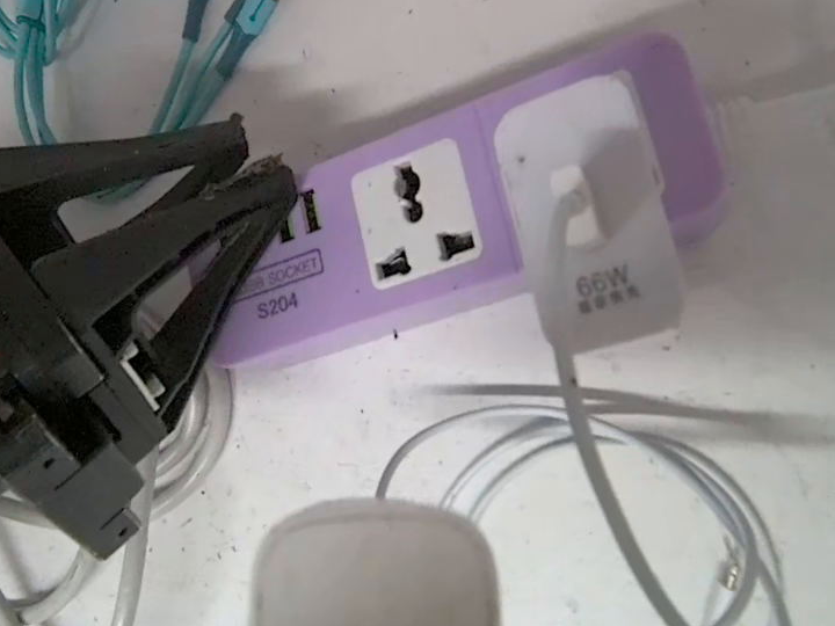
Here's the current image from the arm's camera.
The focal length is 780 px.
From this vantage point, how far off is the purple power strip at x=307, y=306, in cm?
23.4 cm from the camera.

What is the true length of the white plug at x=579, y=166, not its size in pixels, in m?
Roughly 0.050 m at its longest.

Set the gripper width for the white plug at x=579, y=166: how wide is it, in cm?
Approximately 2.9 cm.

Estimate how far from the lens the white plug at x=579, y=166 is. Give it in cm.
Estimated at 15.7 cm.

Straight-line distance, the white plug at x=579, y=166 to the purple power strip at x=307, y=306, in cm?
Somewhere around 10.3 cm.

